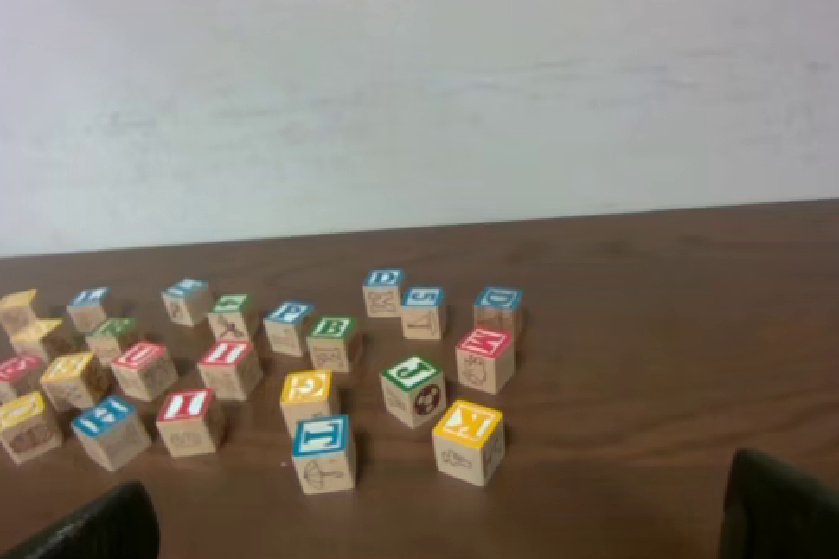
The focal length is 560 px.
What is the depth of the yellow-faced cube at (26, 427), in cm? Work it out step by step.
Real size ≈ 4.1 cm
Endpoints: (13, 400), (40, 454)
Size in the image = √((40 − 13)² + (454 − 400)²) = 60 px
Distance = focal length × real size / size in the image = 560 × 4.1 / 60 = 38.3 cm
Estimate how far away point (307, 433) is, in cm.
31.8
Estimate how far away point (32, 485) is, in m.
0.351
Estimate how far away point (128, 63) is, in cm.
56.7
